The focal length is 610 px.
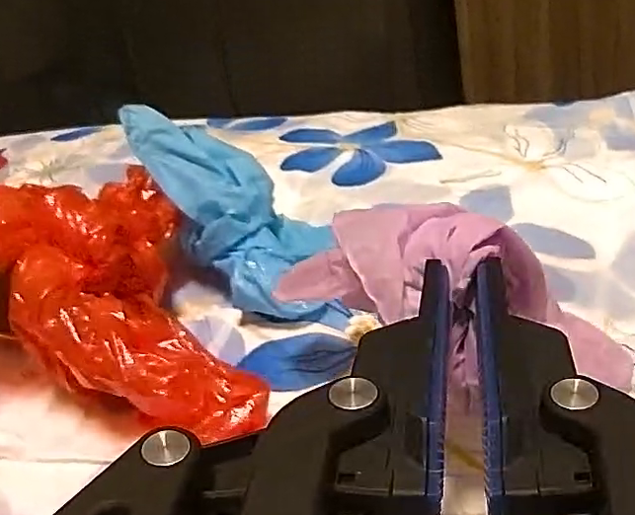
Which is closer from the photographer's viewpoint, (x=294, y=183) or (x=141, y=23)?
(x=294, y=183)

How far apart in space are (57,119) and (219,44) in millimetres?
507

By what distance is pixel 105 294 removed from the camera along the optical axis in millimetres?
207

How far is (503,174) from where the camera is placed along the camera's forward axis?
0.311 metres

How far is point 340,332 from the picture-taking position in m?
0.219

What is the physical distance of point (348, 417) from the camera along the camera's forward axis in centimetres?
8.2

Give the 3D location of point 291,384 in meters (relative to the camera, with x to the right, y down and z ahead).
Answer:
(-0.010, 0.043, 0.201)

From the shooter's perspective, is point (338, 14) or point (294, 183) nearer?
point (294, 183)

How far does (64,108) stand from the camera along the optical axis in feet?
4.121

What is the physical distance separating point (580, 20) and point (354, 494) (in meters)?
0.770

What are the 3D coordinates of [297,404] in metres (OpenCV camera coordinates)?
(-0.003, 0.021, 0.085)

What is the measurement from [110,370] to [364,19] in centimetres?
69.3

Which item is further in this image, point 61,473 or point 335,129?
point 335,129

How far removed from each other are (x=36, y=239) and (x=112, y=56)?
123.6 cm

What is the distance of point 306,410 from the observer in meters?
0.084

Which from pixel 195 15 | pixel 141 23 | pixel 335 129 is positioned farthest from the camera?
pixel 141 23

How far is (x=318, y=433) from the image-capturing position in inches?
3.13

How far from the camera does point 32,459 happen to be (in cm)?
19.4

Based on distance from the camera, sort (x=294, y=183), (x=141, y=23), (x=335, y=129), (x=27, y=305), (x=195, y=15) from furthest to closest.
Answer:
(x=141, y=23) → (x=195, y=15) → (x=335, y=129) → (x=294, y=183) → (x=27, y=305)

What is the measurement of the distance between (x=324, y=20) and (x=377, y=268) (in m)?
0.747

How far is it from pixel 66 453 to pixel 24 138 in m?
0.371

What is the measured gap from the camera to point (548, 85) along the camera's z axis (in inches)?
30.36

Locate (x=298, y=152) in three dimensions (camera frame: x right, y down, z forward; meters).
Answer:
(-0.011, -0.061, 0.353)
